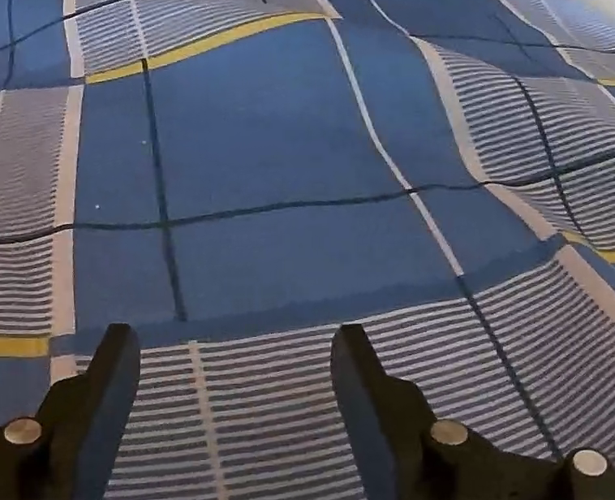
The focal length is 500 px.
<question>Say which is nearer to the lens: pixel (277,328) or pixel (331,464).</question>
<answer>pixel (331,464)</answer>
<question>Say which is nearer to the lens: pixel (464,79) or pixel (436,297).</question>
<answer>pixel (436,297)</answer>
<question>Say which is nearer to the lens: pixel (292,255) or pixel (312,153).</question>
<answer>pixel (292,255)</answer>
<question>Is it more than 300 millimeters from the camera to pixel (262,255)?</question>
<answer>no</answer>
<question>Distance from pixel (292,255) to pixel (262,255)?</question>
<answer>10 millimeters</answer>
